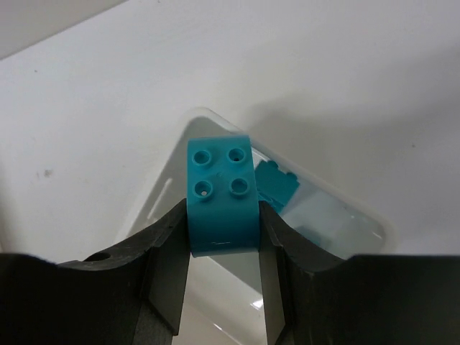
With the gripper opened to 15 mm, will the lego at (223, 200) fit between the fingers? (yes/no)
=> No
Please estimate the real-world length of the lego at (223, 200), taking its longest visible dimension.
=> 5.6 cm
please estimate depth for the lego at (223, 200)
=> 12.7 cm
